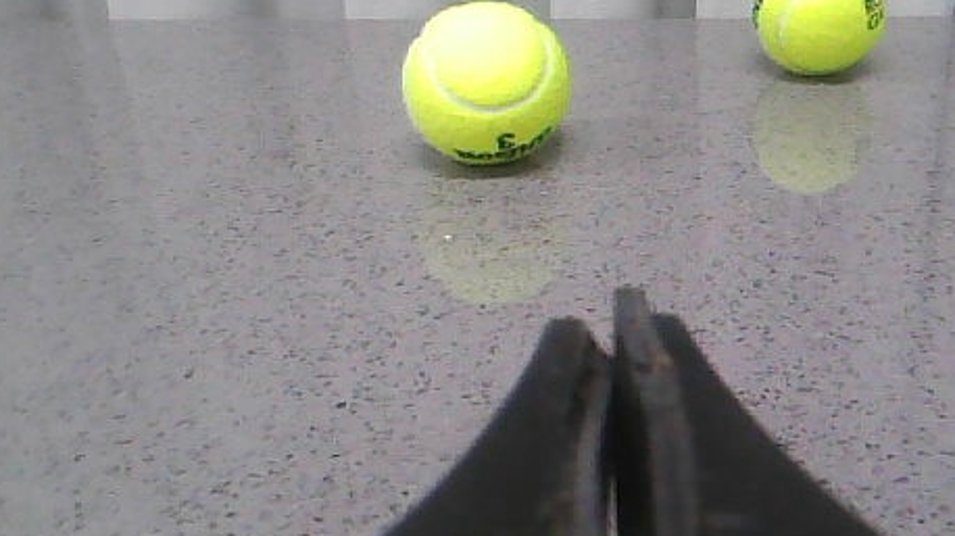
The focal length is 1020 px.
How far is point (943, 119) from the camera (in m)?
0.464
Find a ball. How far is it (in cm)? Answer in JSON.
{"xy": [484, 67], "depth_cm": 38.9}
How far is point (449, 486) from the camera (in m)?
0.082
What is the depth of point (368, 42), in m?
0.617
